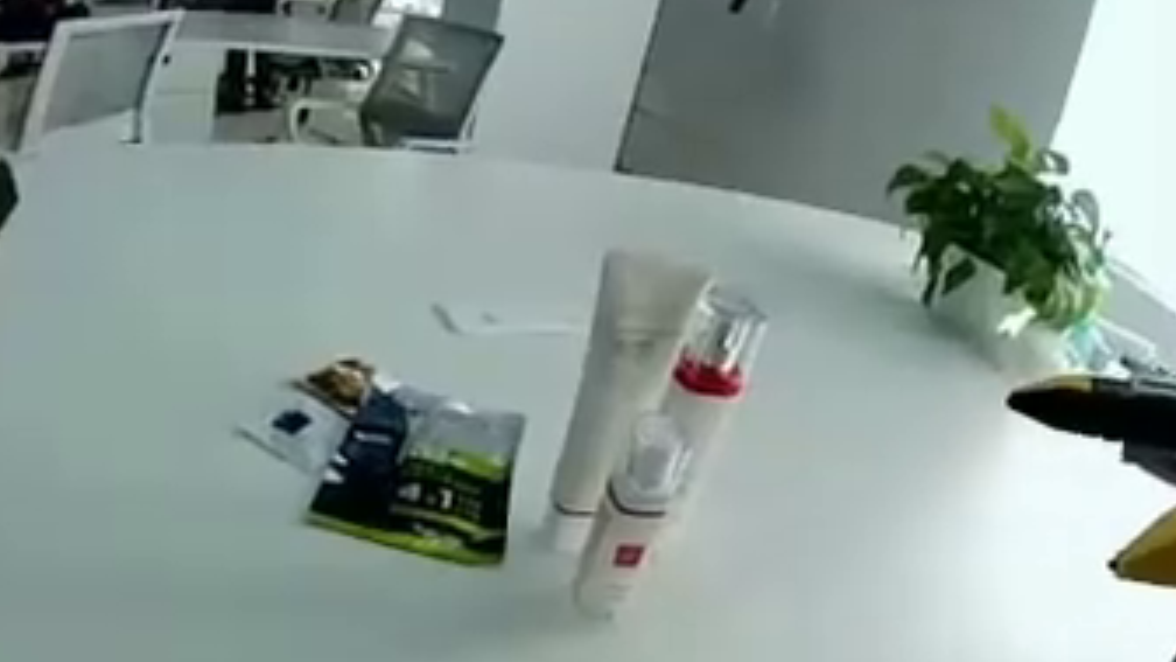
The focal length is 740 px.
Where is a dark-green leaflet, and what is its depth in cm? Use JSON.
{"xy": [414, 471], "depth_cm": 46.8}
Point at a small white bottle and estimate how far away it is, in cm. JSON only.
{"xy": [624, 530], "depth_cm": 36.1}
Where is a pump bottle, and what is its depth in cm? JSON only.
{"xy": [691, 390], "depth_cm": 39.3}
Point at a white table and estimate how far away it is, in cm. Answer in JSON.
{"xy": [85, 474], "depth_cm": 39.7}
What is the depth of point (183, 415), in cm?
46.9
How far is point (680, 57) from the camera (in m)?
3.573
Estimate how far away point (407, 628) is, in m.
0.365
